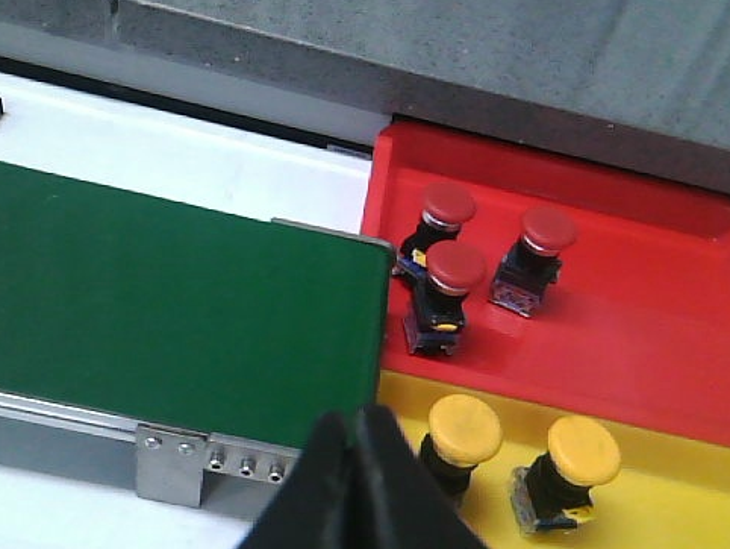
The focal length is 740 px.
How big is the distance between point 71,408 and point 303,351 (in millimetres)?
115

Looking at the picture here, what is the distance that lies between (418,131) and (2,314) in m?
0.349

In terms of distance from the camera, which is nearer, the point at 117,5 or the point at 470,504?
the point at 470,504

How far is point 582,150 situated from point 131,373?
39.3cm

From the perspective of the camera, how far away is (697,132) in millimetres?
579

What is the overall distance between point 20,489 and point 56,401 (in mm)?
74

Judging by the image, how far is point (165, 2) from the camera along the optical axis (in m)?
0.548

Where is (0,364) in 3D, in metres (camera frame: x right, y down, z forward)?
(-0.171, 0.042, 0.350)

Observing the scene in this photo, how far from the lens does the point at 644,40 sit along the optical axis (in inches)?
26.58

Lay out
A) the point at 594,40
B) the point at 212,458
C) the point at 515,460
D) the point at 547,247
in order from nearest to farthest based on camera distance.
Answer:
the point at 212,458 → the point at 515,460 → the point at 547,247 → the point at 594,40

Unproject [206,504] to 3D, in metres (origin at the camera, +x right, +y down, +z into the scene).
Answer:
(-0.084, 0.122, 0.400)

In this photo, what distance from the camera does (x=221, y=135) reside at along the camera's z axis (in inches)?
24.05

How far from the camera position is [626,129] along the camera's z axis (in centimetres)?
57.2

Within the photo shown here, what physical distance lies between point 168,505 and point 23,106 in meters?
0.357

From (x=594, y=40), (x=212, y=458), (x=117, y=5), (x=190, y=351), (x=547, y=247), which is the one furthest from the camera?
(x=594, y=40)

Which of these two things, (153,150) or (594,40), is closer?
(153,150)

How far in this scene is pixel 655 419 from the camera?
45.7cm

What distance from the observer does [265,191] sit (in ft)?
1.885

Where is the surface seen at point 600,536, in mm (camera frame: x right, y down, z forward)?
(134, 149, 433)

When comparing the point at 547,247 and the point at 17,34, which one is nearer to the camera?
the point at 547,247

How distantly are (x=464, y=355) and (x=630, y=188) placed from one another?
0.743 feet

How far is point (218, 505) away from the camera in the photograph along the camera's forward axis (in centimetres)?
40.1

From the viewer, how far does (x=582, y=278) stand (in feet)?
1.902
